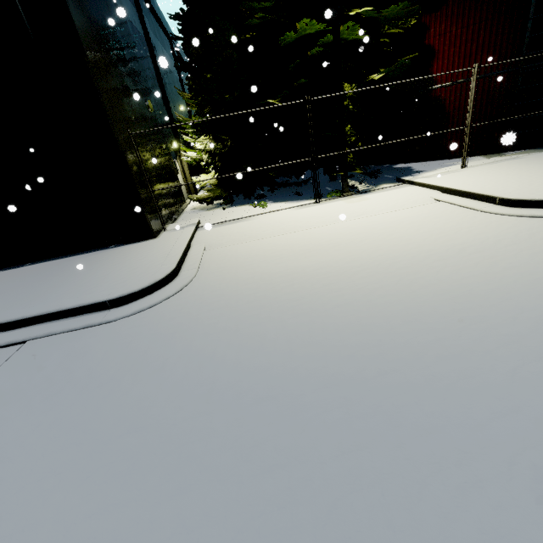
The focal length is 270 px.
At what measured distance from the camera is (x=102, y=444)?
102 inches

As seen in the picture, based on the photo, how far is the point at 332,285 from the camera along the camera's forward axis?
443cm

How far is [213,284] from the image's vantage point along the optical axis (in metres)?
5.24

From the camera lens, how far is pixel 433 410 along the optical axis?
7.61 feet

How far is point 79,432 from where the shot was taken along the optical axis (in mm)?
2760

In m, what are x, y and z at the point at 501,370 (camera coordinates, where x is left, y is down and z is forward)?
(-2.14, 0.92, 2.53)

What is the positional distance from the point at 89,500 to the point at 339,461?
2.01 m

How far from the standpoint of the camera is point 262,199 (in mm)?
11523

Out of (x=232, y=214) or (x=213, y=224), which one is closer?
(x=213, y=224)

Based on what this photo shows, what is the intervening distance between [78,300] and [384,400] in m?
5.26

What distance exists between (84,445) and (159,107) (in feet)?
48.2

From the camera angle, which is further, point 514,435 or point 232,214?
point 232,214

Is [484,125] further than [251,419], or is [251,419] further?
[484,125]

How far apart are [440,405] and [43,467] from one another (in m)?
3.60

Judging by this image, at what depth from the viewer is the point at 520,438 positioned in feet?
6.61

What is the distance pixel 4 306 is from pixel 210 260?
4159mm

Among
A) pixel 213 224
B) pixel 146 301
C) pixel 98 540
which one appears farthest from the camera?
pixel 213 224

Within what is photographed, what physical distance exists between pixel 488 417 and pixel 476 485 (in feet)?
1.93

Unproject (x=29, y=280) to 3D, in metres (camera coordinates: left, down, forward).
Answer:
(6.00, 0.22, 6.73)

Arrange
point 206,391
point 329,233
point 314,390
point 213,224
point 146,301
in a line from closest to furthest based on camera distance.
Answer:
point 314,390 < point 206,391 < point 146,301 < point 329,233 < point 213,224

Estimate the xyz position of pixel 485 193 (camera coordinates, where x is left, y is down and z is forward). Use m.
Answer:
(-5.08, -1.84, 6.43)

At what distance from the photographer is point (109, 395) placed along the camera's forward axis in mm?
3129

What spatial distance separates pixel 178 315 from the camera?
14.6 ft
